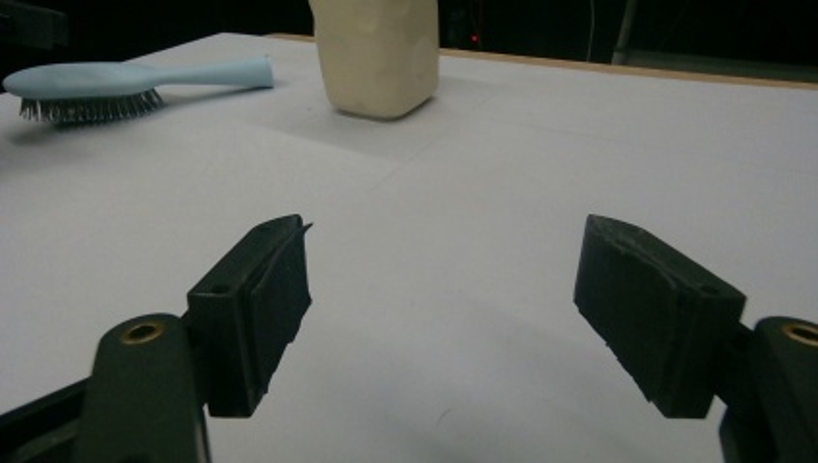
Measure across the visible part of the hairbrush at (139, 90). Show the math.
True span ~ 4.5 cm
Edge pixels: (138, 63), (140, 114)
Span in pixels = sqrt((140 - 138)**2 + (114 - 63)**2) = 51 px
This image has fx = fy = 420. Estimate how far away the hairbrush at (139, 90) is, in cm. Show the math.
Distance from the camera = focal length * true span / span in pixels = 420 * 4.5 / 51 = 37.1 cm
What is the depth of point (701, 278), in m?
0.071
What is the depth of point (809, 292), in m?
0.174
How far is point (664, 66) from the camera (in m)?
1.442
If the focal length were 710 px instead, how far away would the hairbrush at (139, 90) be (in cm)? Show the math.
Distance from the camera = focal length * true span / span in pixels = 710 * 4.5 / 51 = 62.6 cm
